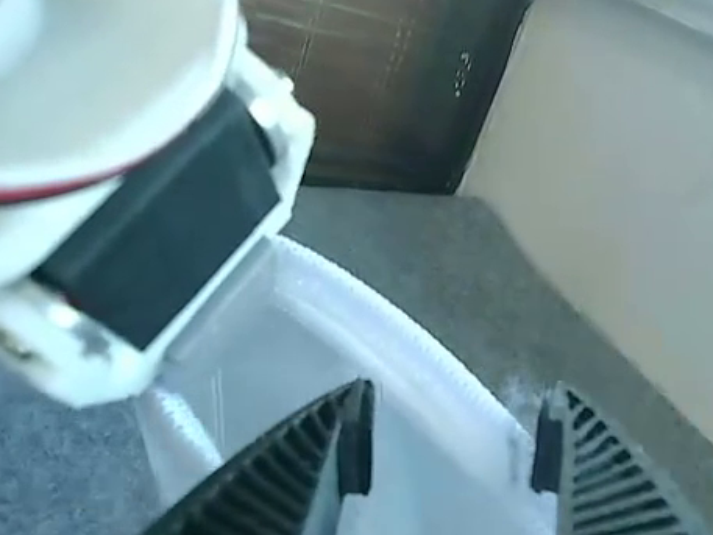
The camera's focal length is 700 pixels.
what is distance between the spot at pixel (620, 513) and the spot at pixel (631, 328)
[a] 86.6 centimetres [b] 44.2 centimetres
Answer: [b]
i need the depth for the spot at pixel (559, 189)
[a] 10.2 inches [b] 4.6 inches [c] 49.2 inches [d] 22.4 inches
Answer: [d]
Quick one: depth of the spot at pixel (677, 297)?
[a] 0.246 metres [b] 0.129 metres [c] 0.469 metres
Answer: [c]
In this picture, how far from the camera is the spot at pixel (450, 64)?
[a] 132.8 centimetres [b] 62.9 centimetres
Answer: [b]
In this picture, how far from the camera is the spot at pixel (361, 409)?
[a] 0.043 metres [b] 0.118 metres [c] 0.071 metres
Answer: [b]
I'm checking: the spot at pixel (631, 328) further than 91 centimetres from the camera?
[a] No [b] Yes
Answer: [a]
